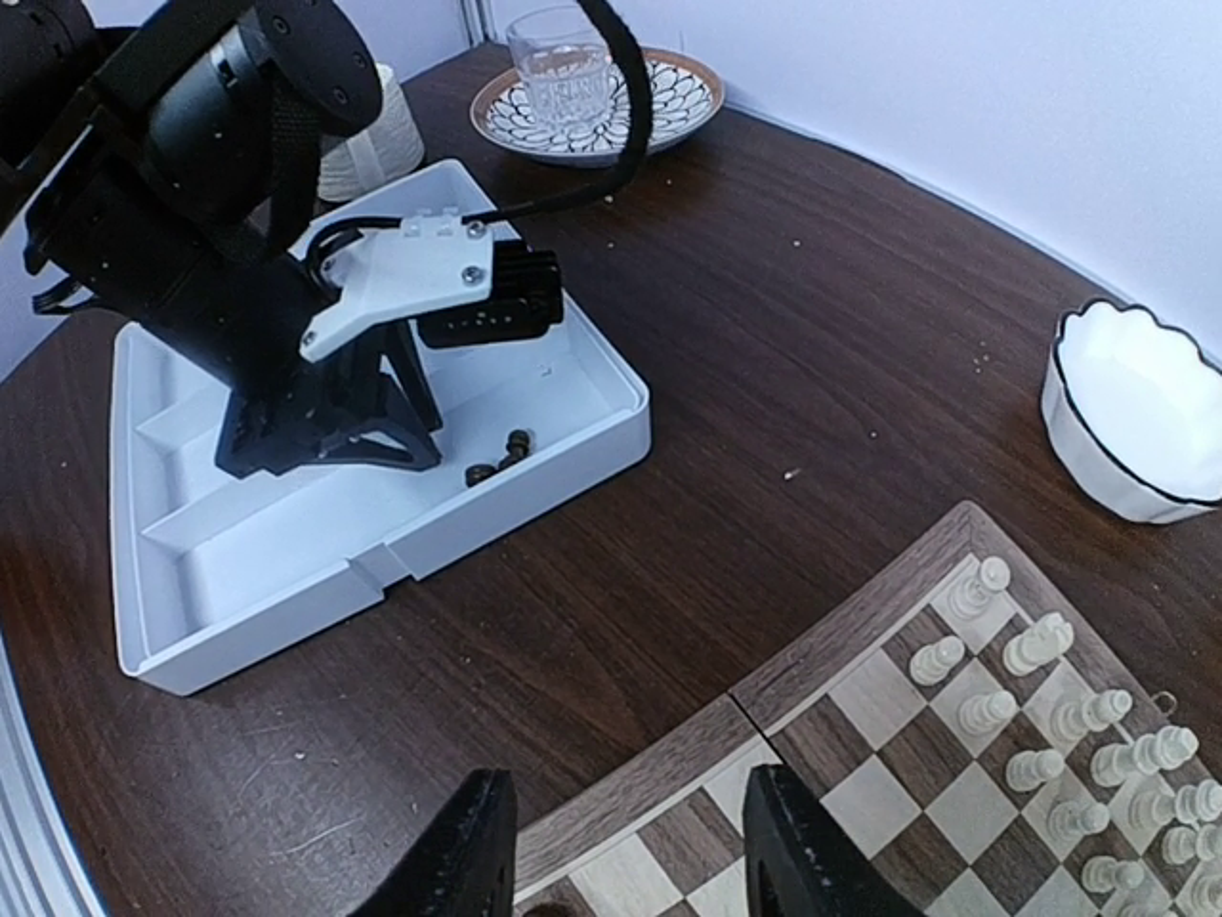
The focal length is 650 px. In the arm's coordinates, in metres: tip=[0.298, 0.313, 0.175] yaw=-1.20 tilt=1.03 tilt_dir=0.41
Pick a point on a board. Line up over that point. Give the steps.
Board: at (646, 845)
Going straight down, the gripper lands at: (660, 829)
Error right in the picture ≈ -0.006 m
Error up in the picture ≈ -0.006 m
Picture right, in the arm's axes = (cos(yaw), sin(yaw)) = (cos(-1.20), sin(-1.20)) = (0.362, -0.932)
Picture up, in the arm's axes = (-sin(yaw), cos(yaw)) = (0.932, 0.362)
Move = error right × picture right + error up × picture up = -0.006 × (0.362, -0.932) + (-0.006) × (0.932, 0.362) = (-0.008, 0.003) m
New position = tip + move = (0.298, 0.313) + (-0.008, 0.003) = (0.290, 0.316) m
Length of the move = √((-0.008)² + 0.003²) = 0.009 m
Lined up before the move (within 0.02 m)? 0.009 < 0.02, so yes
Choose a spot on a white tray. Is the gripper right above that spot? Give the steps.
White tray: at (235, 568)
Going straight down, the gripper lands at: (660, 829)
Error right in the picture ≈ -0.218 m
Error up in the picture ≈ 0.116 m
Picture right, in the arm's axes = (cos(yaw), sin(yaw)) = (cos(-1.20), sin(-1.20)) = (0.362, -0.932)
Picture up, in the arm's axes = (-sin(yaw), cos(yaw)) = (0.932, 0.362)
Move = error right × picture right + error up × picture up = -0.218 × (0.362, -0.932) + 0.116 × (0.932, 0.362) = (0.029, 0.245) m
New position = tip + move = (0.298, 0.313) + (0.029, 0.245) = (0.327, 0.558) m
Length of the move = √(0.029² + 0.245²) = 0.247 m
Lined up (within 0.02 m)? 0.247 ≥ 0.02, so no
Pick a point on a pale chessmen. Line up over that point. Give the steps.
Pale chessmen: at (974, 593)
Going straight down, the gripper lands at: (660, 829)
Error right in the picture ≈ 0.130 m
Error up in the picture ≈ 0.076 m
Picture right, in the arm's axes = (cos(yaw), sin(yaw)) = (cos(-1.20), sin(-1.20)) = (0.362, -0.932)
Picture up, in the arm's axes = (-sin(yaw), cos(yaw)) = (0.932, 0.362)
Move = error right × picture right + error up × picture up = 0.130 × (0.362, -0.932) + 0.076 × (0.932, 0.362) = (0.118, -0.094) m
New position = tip + move = (0.298, 0.313) + (0.118, -0.094) = (0.416, 0.219) m
Length of the move = √(0.118² + (-0.094)²) = 0.151 m
Lined up before the move (within 0.02 m)? 0.151 ≥ 0.02, so no
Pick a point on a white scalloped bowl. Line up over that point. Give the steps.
White scalloped bowl: at (1131, 386)
Going straight down, the gripper lands at: (660, 829)
Error right in the picture ≈ 0.301 m
Error up in the picture ≈ 0.200 m
Picture right, in the arm's axes = (cos(yaw), sin(yaw)) = (cos(-1.20), sin(-1.20)) = (0.362, -0.932)
Picture up, in the arm's axes = (-sin(yaw), cos(yaw)) = (0.932, 0.362)
Move = error right × picture right + error up × picture up = 0.301 × (0.362, -0.932) + 0.200 × (0.932, 0.362) = (0.295, -0.208) m
New position = tip + move = (0.298, 0.313) + (0.295, -0.208) = (0.593, 0.105) m
Length of the move = √(0.295² + (-0.208)²) = 0.361 m
Lined up before the move (within 0.02 m)? 0.361 ≥ 0.02, so no
